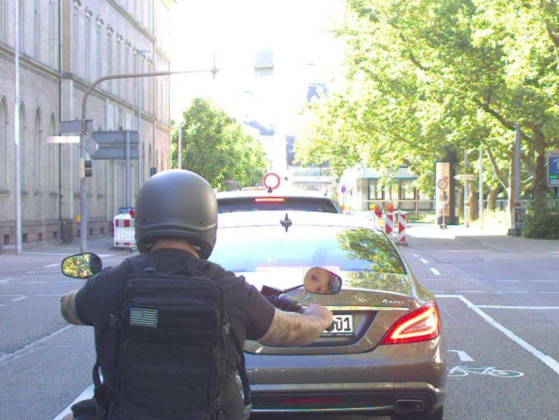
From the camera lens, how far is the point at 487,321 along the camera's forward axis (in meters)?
21.5

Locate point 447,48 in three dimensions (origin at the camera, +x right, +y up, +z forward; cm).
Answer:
(752, 718, 7663)

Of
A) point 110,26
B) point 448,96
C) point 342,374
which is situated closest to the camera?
point 342,374

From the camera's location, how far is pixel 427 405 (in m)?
9.88

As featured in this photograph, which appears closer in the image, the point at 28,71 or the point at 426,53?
the point at 28,71

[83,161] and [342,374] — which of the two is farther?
[83,161]

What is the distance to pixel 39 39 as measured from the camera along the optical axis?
5410 cm

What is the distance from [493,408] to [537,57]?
46.6 metres

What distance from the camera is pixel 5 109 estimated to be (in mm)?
48569

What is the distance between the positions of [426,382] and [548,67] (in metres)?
50.4

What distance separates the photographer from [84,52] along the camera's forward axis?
6104cm

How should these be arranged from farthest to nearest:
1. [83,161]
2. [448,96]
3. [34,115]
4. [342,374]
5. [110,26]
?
[448,96] > [110,26] > [83,161] > [34,115] > [342,374]

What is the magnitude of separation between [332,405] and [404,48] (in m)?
67.4

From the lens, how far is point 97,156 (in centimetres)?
6421

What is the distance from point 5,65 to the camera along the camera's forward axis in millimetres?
48569

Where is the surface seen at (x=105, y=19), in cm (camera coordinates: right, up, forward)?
(-674, 732, 6687)

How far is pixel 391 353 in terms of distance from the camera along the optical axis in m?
9.66

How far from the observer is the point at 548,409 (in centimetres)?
1244

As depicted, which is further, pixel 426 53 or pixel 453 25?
pixel 426 53

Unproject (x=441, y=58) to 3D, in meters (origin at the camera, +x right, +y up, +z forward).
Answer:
(6.79, 6.33, 72.04)

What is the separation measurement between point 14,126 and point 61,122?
8672mm

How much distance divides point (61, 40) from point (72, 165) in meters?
4.78

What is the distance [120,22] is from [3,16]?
22741 mm
